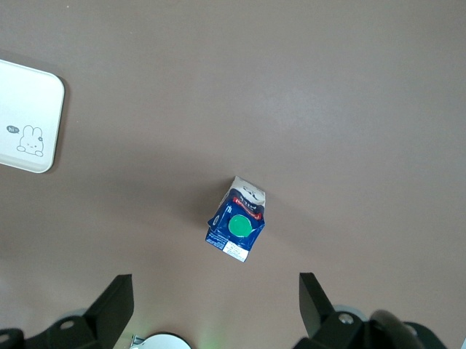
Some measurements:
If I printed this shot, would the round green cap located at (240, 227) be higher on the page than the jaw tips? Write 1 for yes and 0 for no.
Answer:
1.
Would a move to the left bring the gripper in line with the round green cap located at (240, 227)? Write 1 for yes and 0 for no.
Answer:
0
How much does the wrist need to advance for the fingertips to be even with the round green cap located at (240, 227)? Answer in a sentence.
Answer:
In the pointing direction, the distance still to close between the jaws and the round green cap located at (240, 227) is 25.8 cm.
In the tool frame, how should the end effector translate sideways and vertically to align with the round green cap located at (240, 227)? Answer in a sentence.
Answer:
To line the gripper up with the round green cap located at (240, 227) in its own frame, it should move 2.2 cm right and 4.8 cm down.
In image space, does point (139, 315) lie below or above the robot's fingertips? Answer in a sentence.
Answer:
Point (139, 315) appears below the robot's fingertips in the photo.
